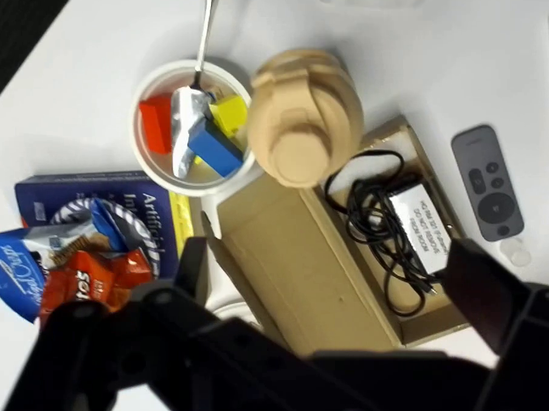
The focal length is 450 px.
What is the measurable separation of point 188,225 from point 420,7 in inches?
13.96

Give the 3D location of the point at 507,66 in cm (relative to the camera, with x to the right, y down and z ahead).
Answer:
(24.4, -14.7, 49.0)

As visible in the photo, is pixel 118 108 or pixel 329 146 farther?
pixel 118 108

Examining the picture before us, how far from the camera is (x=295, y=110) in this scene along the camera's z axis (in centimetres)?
33.4

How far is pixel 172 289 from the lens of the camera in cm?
11.6

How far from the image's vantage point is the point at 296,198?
0.514 meters

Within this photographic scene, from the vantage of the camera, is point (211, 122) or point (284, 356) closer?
point (284, 356)

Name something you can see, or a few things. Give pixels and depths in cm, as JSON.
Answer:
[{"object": "cardboard box", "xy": [328, 274], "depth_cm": 53.2}]

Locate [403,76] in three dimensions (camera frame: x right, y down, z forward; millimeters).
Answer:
(142, -143, 505)

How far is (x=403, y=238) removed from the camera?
517mm

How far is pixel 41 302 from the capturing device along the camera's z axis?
0.491 m

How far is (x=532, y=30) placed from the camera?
1.563 ft

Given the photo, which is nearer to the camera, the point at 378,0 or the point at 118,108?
the point at 378,0

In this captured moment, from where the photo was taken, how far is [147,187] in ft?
1.781

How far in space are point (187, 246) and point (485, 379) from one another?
0.294 feet

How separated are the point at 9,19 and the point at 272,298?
54.11 inches

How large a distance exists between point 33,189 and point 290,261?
35.1cm

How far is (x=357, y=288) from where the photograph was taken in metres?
0.545
